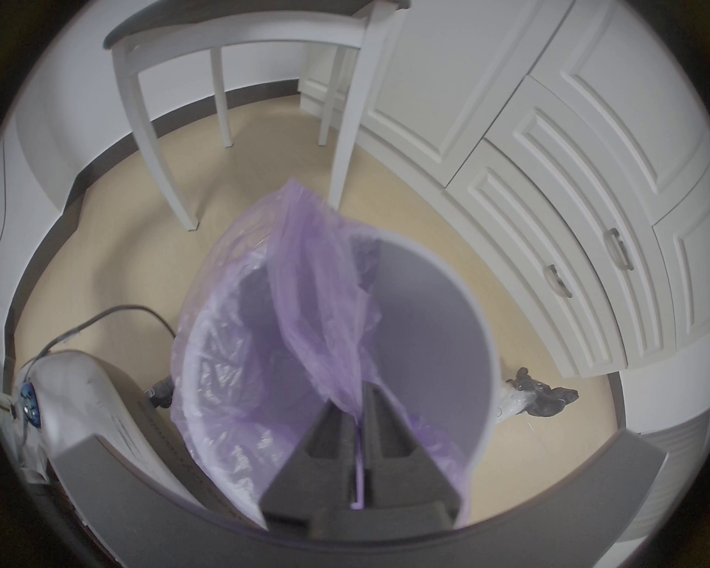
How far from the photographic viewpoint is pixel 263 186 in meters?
0.453

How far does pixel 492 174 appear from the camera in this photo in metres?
0.362

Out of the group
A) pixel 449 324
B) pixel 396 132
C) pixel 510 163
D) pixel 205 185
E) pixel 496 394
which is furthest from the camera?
pixel 396 132

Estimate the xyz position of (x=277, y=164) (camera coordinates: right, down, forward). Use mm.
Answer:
(-234, -366, 498)

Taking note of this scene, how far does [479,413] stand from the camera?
123 mm

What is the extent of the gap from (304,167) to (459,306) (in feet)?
1.870

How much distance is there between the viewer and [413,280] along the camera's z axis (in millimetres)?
173

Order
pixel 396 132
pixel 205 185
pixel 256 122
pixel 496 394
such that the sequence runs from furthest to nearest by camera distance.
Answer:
pixel 256 122, pixel 396 132, pixel 205 185, pixel 496 394

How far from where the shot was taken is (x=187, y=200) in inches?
15.14

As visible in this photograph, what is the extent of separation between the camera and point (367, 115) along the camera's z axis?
50.2 cm

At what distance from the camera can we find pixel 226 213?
397 mm

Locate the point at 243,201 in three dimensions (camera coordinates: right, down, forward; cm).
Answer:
(-28.0, -21.0, 42.1)

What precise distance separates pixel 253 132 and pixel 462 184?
740 mm

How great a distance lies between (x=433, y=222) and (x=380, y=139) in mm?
330

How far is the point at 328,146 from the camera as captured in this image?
0.583 m

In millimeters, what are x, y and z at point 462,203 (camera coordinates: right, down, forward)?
(304, -228, 474)

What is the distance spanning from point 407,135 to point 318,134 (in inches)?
13.84

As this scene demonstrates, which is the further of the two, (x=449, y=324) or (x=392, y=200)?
(x=392, y=200)

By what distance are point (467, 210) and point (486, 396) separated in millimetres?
503

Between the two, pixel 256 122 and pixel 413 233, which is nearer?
pixel 413 233

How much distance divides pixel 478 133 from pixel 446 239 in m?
0.296

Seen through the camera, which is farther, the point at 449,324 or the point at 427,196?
the point at 427,196

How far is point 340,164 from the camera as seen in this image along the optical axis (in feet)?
0.983
